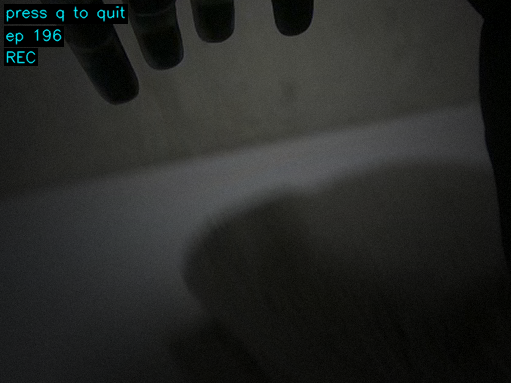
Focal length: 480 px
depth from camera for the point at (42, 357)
29.2 cm.
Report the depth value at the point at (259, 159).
63.9 cm.
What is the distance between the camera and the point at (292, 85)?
70.5 cm.
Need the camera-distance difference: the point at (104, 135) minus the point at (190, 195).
11.0 cm.
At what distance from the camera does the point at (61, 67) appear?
60.0 cm.
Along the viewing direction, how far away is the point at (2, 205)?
57.2 cm.
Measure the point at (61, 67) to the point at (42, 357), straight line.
40.7 cm.
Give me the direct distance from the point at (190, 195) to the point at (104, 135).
18.0 cm.
